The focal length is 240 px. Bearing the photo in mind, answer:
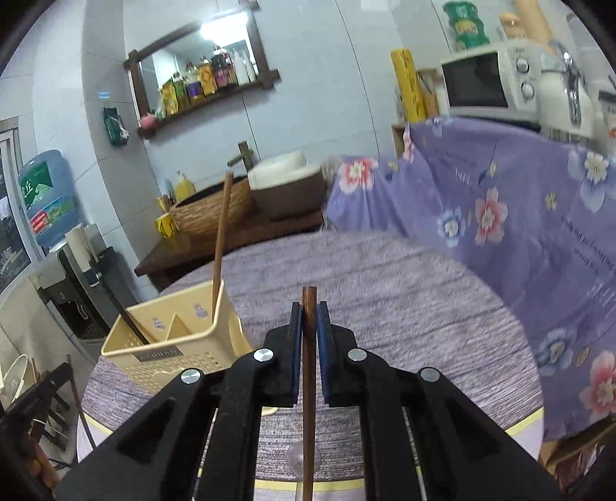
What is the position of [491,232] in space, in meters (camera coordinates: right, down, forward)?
(0.492, -0.044, 0.497)

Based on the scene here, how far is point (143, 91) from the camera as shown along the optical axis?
0.807 m

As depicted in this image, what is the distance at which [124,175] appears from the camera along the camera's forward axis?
79.9cm

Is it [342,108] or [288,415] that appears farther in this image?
[342,108]

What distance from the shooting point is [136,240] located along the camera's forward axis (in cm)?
84.2

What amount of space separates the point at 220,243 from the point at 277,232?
569 millimetres

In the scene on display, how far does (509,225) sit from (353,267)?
42.7cm

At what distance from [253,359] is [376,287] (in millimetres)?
322

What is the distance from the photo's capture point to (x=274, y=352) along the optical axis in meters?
0.079

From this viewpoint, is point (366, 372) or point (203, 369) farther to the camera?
point (203, 369)

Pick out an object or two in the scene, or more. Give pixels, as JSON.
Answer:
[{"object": "microwave", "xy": [487, 78]}, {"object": "flowered cover", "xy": [520, 200]}]

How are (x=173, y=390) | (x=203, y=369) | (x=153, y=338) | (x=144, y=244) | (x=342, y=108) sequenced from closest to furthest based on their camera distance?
(x=173, y=390), (x=203, y=369), (x=153, y=338), (x=144, y=244), (x=342, y=108)

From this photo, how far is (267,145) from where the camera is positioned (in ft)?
3.480

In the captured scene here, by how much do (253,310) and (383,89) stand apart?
3.861 feet

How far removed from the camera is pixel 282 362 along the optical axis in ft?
0.242

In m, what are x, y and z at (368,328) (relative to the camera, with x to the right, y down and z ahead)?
(0.081, 0.107, 0.302)

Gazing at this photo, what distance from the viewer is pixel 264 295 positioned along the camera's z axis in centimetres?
43.1

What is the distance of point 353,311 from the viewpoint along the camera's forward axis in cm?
33.7
